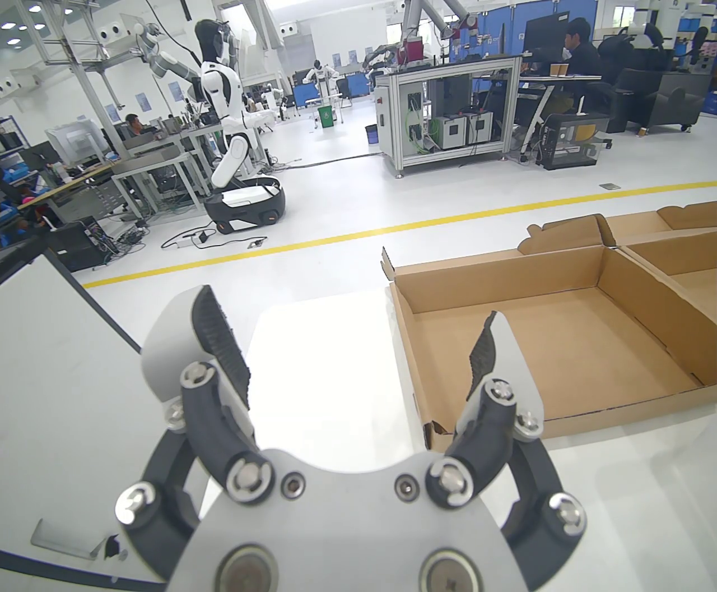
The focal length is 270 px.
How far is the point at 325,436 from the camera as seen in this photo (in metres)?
0.304

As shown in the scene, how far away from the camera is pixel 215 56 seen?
1.867m

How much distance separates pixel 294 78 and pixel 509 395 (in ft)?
25.300

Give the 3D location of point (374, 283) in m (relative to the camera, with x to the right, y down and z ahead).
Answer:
(0.149, -0.100, 1.623)

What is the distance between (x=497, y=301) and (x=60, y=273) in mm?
695

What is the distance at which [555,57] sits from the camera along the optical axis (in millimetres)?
2084

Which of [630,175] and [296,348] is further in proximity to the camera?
[630,175]

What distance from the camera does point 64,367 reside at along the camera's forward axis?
0.380m

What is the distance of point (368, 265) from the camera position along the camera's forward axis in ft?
5.803

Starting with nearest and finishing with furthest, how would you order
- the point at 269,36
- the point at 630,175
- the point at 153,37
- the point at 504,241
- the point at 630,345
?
the point at 630,345 < the point at 504,241 < the point at 630,175 < the point at 153,37 < the point at 269,36

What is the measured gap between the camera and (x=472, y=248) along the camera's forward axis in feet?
5.583

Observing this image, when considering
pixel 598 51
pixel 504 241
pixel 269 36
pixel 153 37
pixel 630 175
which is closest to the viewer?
pixel 504 241

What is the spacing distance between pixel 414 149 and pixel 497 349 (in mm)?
3166

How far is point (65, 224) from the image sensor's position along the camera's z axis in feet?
7.665

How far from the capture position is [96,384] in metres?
0.424

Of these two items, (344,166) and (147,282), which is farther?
(344,166)

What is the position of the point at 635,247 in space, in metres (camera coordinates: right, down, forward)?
(0.419, -0.077, 0.364)

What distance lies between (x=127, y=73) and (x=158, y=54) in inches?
116.45

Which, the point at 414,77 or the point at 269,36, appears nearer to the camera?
the point at 414,77

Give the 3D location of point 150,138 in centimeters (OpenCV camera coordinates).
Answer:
(-252.9, -204.7, 323.2)

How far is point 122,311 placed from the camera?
1.842m

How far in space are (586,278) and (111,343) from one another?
803 millimetres

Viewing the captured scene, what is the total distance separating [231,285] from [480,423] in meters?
2.003
